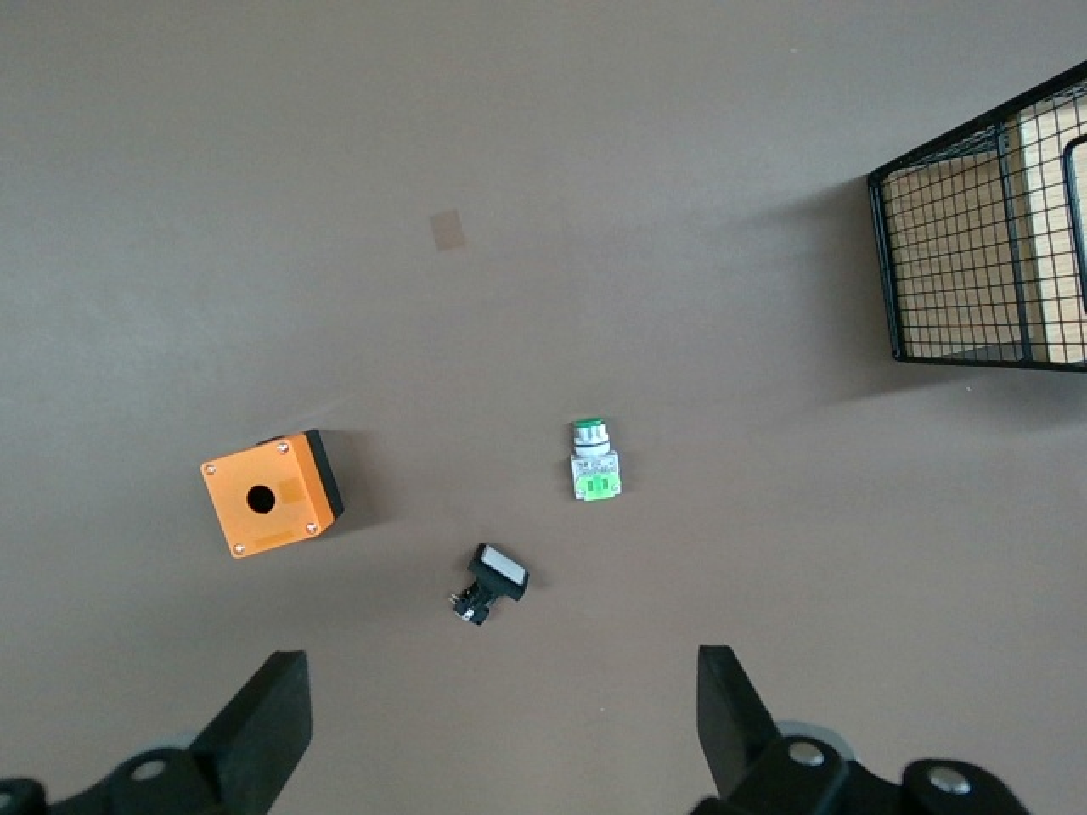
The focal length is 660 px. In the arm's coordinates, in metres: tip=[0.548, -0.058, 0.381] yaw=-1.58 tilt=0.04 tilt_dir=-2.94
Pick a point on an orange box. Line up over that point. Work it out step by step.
Orange box: at (274, 491)
Where the gripper would land: (533, 431)
Offset right in the picture ≈ -0.194 m
Offset up in the picture ≈ -0.033 m
Picture right, in the arm's axes = (cos(yaw), sin(yaw)) = (cos(-1.58), sin(-1.58)) = (-0.009, -1.000)
Picture up, in the arm's axes = (-sin(yaw), cos(yaw)) = (1.000, -0.009)
Move = offset right * picture right + offset up * picture up = -0.194 * (-0.009, -1.000) + (-0.033) * (1.000, -0.009) = (-0.031, 0.194) m
Goal = tip + move = (0.548, -0.058) + (-0.031, 0.194) = (0.517, 0.136) m
Distance to move = sqrt((-0.031)^2 + 0.194^2) = 0.196 m
Already lined up (within 0.02 m)? 0.196 >= 0.02, so no
